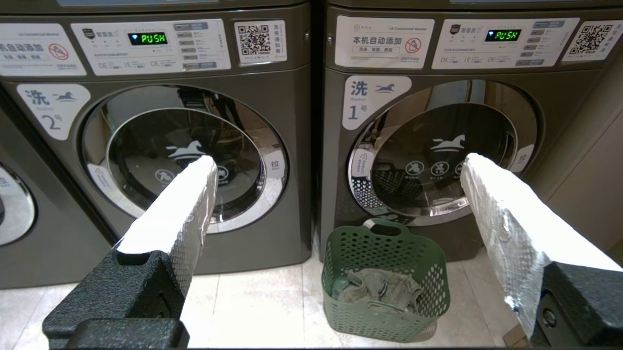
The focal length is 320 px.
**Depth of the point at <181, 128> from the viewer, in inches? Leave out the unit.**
31.6

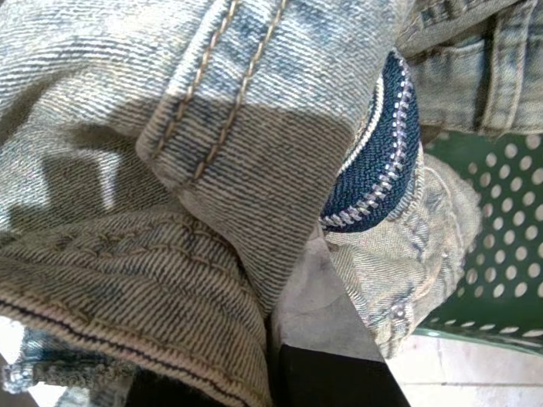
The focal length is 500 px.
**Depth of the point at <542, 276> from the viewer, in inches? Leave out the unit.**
21.4

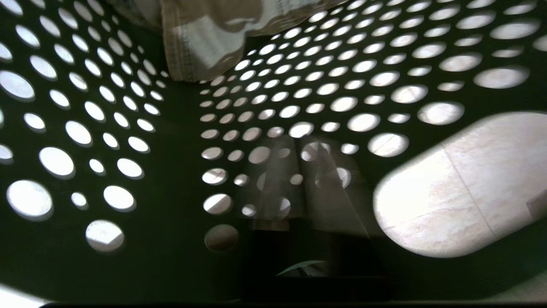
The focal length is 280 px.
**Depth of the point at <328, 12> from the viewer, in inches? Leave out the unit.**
11.1

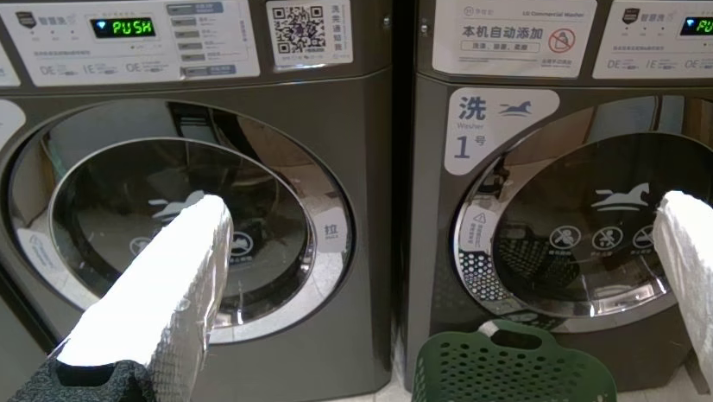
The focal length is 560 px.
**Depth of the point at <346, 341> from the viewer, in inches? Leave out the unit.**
46.0

